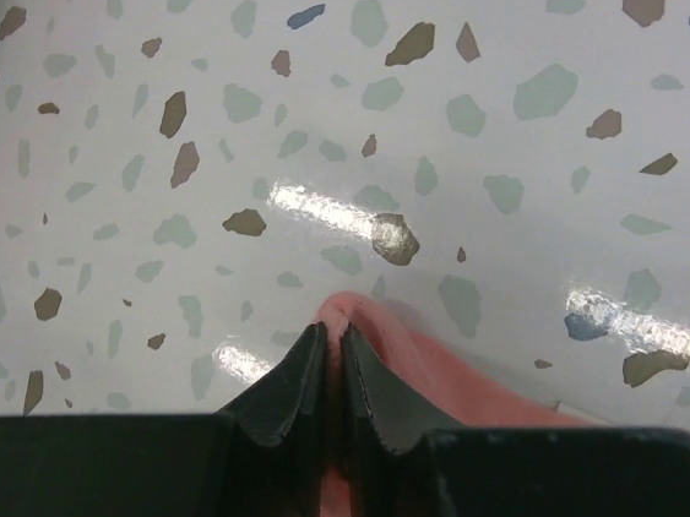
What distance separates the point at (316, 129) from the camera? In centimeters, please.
18.8 cm.
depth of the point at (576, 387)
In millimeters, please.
156 mm.
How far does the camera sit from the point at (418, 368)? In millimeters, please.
166 mm.
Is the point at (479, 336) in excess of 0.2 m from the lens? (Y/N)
N.
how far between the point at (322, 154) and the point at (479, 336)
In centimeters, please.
8.9 cm.
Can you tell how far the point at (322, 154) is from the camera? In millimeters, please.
187 mm.
